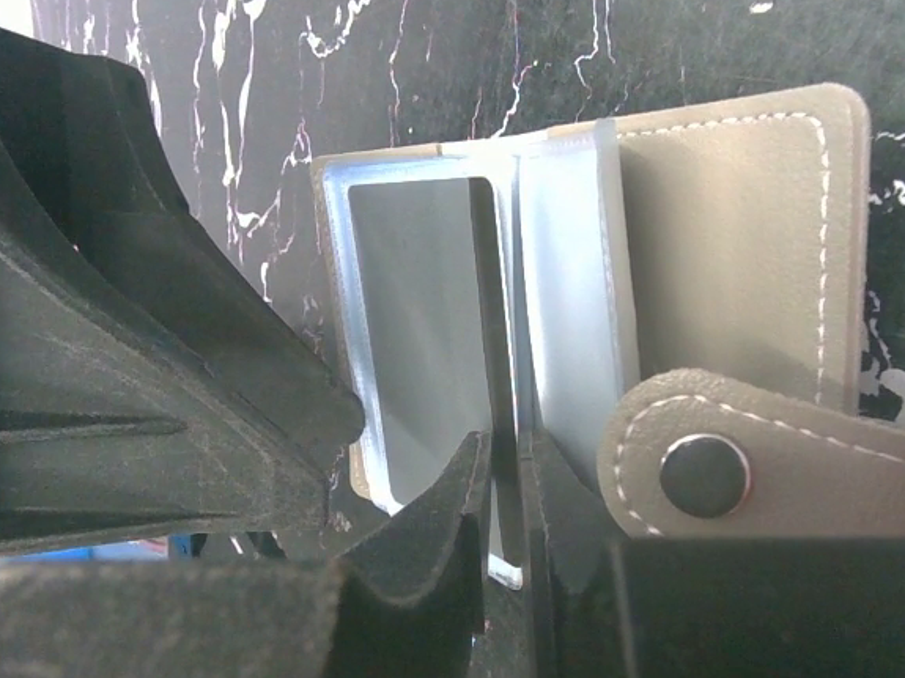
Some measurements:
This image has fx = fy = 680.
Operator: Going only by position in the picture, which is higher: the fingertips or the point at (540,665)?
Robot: The fingertips.
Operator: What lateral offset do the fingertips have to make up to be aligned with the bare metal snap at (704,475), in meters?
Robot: right 0.028
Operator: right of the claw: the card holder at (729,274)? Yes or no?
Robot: Yes.
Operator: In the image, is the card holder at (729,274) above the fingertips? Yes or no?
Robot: Yes.
